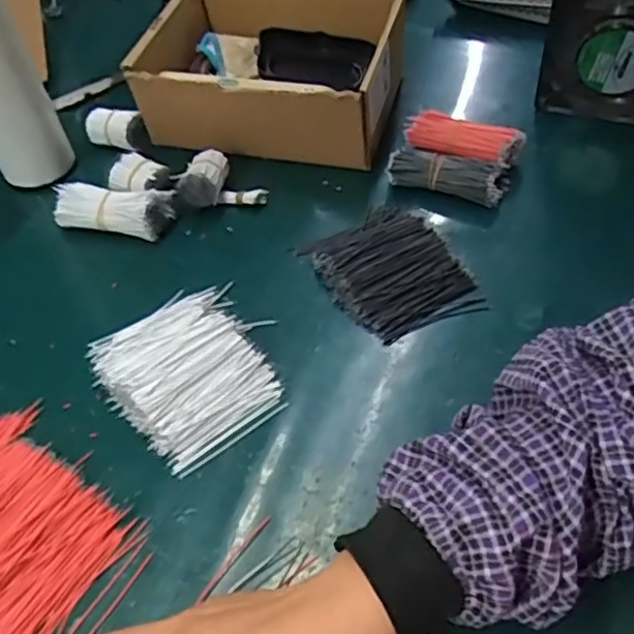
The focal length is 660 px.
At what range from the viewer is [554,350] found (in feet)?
1.141

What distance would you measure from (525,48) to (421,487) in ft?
1.769

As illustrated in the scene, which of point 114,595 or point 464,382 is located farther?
point 464,382

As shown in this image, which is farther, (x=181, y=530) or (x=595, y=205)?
(x=595, y=205)

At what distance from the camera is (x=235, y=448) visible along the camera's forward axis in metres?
0.426

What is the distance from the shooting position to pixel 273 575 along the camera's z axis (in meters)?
0.376

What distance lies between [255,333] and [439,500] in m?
0.208

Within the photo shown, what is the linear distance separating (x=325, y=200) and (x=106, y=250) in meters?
0.187

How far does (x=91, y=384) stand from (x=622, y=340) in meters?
0.339

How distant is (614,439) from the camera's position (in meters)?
0.305

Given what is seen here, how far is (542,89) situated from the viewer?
59.4cm

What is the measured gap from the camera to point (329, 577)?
0.299 metres

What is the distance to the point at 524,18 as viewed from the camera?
69.9 cm

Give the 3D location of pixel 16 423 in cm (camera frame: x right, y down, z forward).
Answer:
(-19.9, 7.0, 44.8)

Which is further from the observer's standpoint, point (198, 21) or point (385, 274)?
point (198, 21)

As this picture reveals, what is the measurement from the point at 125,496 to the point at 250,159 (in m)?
0.318

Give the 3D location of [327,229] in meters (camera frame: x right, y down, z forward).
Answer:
(0.009, -0.073, 0.540)

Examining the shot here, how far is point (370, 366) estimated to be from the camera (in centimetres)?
45.7

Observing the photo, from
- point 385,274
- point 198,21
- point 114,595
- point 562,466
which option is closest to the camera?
point 562,466

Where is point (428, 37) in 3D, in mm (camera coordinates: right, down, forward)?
(124, -310, 713)

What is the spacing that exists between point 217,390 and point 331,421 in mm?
78

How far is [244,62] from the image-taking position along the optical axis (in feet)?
2.034

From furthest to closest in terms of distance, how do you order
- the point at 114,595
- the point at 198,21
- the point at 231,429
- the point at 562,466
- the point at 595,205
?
1. the point at 198,21
2. the point at 595,205
3. the point at 231,429
4. the point at 114,595
5. the point at 562,466
